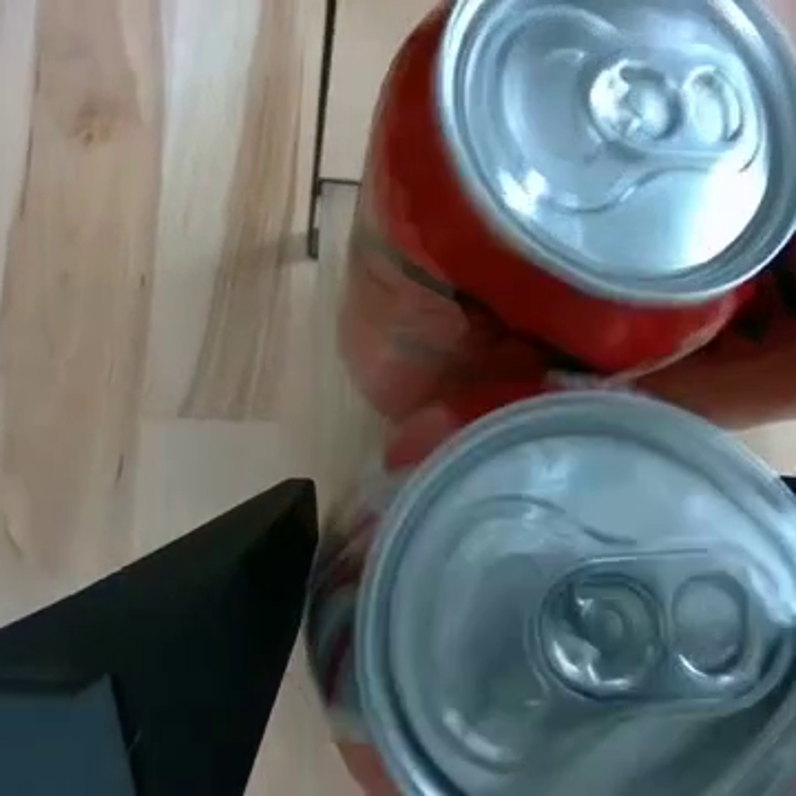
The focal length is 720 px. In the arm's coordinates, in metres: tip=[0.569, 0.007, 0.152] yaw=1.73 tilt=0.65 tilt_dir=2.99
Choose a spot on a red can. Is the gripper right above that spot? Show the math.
Red can: pixel (575, 587)
Spot straight below the gripper: (557, 518)
Gap right in the image ~ -0.006 m, after correcting for the viewing angle (in raw pixels, the point is right of the landing spot)
Gap up in the image ~ -0.010 m
Image right, in the arm's axes = (cos(yaw), sin(yaw)) = (cos(1.73), sin(1.73)) = (-0.159, 0.987)
Image up, in the arm's axes = (-sin(yaw), cos(yaw)) = (-0.987, -0.159)
Move = gap right * image right + gap up * image up = -0.006 * (-0.159, 0.987) + (-0.010) * (-0.987, -0.159) = (0.011, -0.004) m
Goal = tip + move = (0.569, 0.007) + (0.011, -0.004) = (0.580, 0.003) m
Distance to move = sqrt(0.011**2 + (-0.004)**2) = 0.012 m
Lined up (within 0.02 m)? 0.012 < 0.02, so yes
